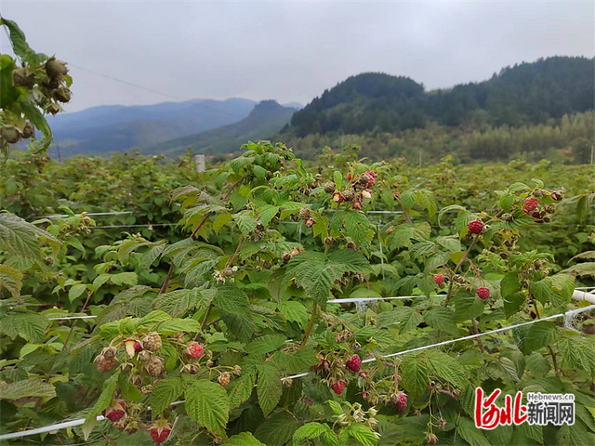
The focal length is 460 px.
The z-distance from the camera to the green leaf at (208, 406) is 47.0 cm.
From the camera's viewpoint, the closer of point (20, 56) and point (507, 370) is point (20, 56).
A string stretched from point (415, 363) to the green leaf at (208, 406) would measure 28.5 cm.
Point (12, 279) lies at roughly 63.2 cm from the camera.
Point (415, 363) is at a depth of 61.0 cm.
